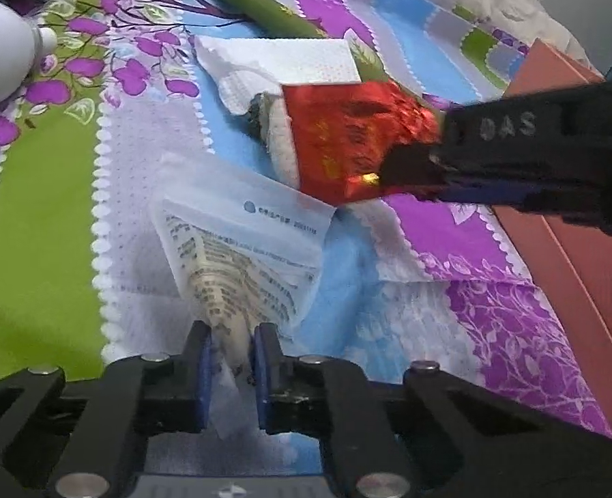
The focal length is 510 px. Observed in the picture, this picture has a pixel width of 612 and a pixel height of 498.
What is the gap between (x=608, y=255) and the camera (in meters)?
0.265

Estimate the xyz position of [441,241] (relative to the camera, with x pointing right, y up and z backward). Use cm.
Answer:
(8.2, 0.4, -30.4)

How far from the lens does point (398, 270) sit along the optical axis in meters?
0.255

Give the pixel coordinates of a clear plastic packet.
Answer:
(242, 252)

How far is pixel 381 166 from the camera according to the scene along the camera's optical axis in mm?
223

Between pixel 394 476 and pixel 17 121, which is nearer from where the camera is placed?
pixel 394 476

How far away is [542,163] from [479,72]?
1.654 feet

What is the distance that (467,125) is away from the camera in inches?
6.07

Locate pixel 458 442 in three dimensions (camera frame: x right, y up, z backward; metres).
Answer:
(0.024, -0.029, -0.072)

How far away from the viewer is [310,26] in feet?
1.239

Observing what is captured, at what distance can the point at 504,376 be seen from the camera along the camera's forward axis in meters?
0.233

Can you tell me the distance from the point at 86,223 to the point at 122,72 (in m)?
0.115

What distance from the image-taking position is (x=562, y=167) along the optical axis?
0.413 ft

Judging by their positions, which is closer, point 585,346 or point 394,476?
point 394,476

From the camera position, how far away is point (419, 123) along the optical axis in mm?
237

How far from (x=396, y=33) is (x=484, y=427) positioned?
50.7 centimetres

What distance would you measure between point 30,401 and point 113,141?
0.599 feet

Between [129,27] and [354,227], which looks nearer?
[354,227]
